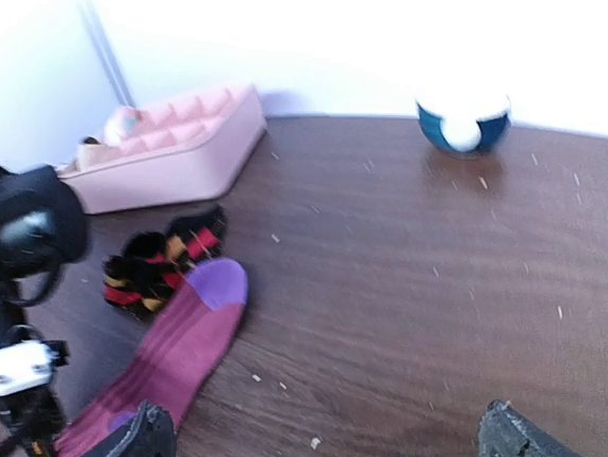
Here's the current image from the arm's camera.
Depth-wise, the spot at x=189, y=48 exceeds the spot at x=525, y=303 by 41.5 cm.
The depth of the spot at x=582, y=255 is 24.6 cm.
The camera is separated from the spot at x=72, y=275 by 40.6 cm.
